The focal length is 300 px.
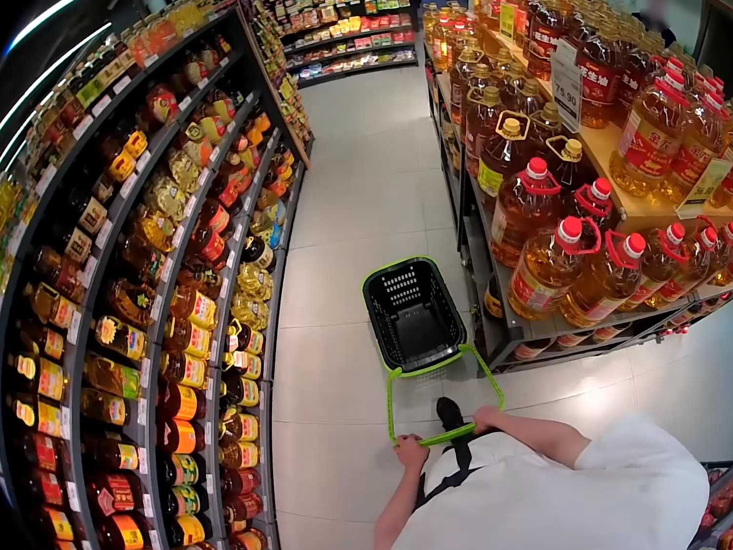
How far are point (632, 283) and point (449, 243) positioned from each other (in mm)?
1471

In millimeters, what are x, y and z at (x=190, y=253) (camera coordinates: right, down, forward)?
(-880, -103, 1288)

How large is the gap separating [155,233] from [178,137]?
1.626 ft

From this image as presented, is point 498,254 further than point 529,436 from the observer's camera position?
Yes

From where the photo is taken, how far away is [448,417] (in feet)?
4.454

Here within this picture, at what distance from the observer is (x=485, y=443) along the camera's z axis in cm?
52.2

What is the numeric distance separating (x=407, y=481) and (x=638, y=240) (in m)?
0.723

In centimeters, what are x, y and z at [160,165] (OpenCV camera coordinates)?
(-104.1, -52.6, 113.7)

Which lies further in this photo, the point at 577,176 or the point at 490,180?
the point at 490,180

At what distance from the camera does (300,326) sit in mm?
1885

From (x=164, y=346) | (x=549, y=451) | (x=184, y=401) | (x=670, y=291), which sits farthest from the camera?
(x=164, y=346)

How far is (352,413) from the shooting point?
5.419 feet

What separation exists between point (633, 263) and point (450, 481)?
23.04 inches

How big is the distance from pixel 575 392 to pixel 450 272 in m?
1.086

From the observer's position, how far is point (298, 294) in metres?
2.001

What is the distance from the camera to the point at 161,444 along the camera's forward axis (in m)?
0.873

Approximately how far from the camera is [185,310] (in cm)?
121.6

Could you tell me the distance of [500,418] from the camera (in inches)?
23.92

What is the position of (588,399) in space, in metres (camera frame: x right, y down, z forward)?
(1.279, 0.750, 1.278)

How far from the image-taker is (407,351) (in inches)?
64.43

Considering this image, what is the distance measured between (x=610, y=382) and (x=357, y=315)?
5.542 ft

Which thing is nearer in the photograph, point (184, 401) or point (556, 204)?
point (556, 204)

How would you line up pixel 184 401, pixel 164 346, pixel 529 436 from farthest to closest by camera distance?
pixel 164 346, pixel 184 401, pixel 529 436
